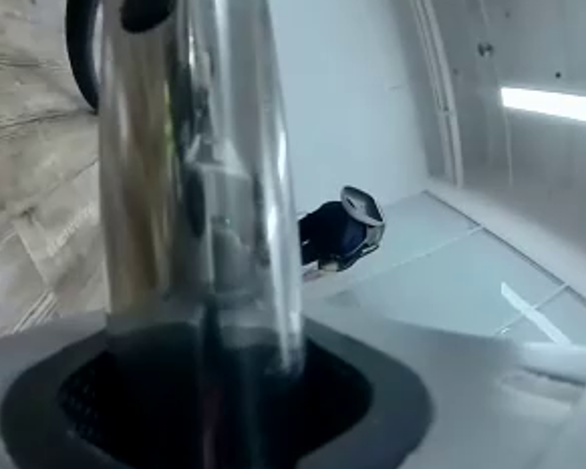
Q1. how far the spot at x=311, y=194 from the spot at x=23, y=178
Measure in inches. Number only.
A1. 145.9

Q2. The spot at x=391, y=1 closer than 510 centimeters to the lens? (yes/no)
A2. yes

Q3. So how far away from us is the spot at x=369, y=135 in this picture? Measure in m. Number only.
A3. 3.772

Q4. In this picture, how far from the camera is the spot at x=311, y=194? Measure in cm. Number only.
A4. 392.1

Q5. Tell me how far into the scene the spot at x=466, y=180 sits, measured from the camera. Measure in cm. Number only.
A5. 400.2

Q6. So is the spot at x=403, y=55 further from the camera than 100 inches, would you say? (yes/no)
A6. yes

